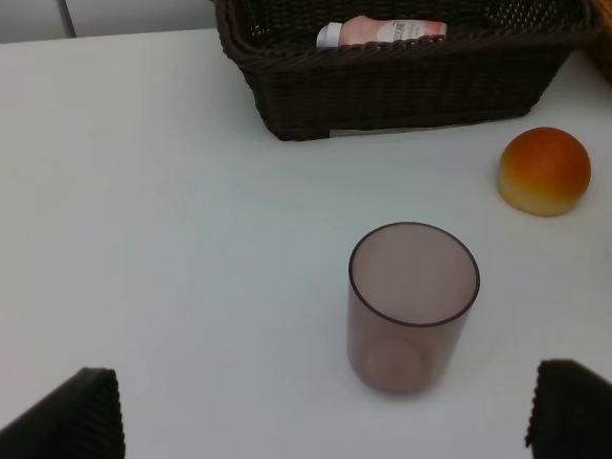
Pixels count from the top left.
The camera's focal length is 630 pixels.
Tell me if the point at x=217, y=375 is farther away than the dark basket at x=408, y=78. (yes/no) no
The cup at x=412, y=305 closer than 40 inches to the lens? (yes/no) yes
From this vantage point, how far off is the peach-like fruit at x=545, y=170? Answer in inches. 18.0 inches
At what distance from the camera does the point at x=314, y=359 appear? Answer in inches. 16.1 inches
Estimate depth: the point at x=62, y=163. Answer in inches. 20.4 inches
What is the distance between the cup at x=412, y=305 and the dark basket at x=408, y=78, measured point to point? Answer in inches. 7.3 inches
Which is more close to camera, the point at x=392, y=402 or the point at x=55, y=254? the point at x=392, y=402
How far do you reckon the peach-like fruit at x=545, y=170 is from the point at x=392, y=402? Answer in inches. 7.9 inches
